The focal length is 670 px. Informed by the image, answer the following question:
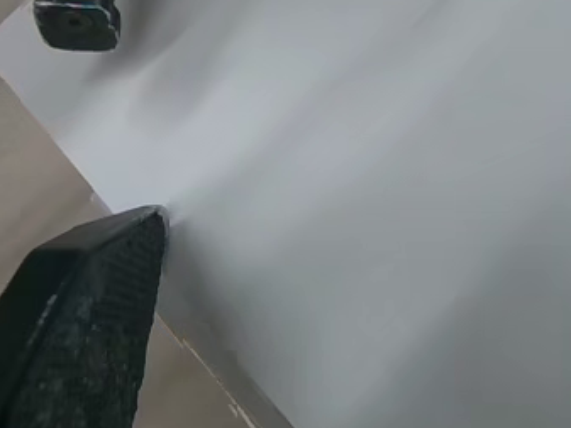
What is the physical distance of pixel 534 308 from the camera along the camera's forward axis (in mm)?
81

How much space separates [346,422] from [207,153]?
53mm

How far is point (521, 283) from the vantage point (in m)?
0.083

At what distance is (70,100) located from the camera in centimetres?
13.9

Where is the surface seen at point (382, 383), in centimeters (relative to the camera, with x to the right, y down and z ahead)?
(1.2, 2.1, 8.5)

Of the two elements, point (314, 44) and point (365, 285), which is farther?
point (314, 44)

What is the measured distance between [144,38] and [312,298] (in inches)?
2.84

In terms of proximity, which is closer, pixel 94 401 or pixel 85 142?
pixel 94 401

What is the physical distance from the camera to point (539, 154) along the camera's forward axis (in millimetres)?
85

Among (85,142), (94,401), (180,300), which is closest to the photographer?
(94,401)

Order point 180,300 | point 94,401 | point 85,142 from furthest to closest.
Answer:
point 85,142 → point 180,300 → point 94,401

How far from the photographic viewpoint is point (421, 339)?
8.7 cm

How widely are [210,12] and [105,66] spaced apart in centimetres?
2.5

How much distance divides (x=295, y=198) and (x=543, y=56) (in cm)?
4.2

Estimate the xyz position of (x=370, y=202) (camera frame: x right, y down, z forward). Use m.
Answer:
(0.012, -0.002, 0.096)

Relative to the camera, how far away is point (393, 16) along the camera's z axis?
113mm

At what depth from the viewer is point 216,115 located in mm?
120

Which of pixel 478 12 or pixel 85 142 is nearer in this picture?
pixel 478 12

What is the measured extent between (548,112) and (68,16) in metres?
0.083

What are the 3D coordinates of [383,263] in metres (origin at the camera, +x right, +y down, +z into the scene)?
(0.014, 0.007, 0.094)

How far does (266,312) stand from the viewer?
0.311 ft

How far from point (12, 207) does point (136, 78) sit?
126 mm

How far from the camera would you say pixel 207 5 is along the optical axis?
134mm
